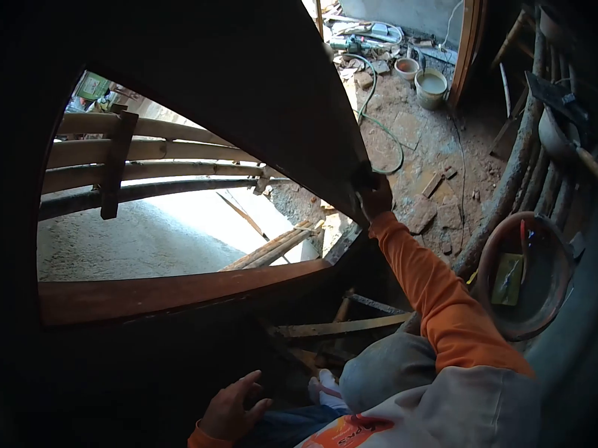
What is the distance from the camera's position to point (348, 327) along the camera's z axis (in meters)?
0.819

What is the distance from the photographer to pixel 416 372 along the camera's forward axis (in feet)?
0.620

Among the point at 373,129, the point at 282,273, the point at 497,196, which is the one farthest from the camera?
the point at 373,129

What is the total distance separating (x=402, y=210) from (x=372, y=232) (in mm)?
1670

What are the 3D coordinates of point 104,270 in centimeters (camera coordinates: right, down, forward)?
(-79.6, 18.4, 67.6)

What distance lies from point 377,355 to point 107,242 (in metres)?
1.146

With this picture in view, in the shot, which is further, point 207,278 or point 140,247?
point 140,247

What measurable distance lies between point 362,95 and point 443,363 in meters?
2.603

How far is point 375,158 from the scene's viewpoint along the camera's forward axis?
6.803 ft

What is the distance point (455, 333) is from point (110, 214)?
0.718 metres

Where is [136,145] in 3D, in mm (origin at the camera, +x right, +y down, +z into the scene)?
(-388, -192, 426)

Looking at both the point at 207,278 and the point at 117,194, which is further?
the point at 207,278

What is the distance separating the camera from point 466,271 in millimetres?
442

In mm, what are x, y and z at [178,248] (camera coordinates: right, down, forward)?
(-718, 142, 1229)

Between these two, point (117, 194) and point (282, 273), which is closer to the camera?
point (117, 194)

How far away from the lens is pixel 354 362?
9.49 inches

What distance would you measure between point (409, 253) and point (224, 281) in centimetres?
47.3

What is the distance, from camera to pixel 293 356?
65.8cm

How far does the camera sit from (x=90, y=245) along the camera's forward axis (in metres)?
0.695

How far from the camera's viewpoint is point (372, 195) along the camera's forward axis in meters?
0.474

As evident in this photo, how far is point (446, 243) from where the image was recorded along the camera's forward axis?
5.705 ft

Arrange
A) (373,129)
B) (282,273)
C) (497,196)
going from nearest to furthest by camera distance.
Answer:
(497,196), (282,273), (373,129)

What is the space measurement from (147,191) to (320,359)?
0.787 m
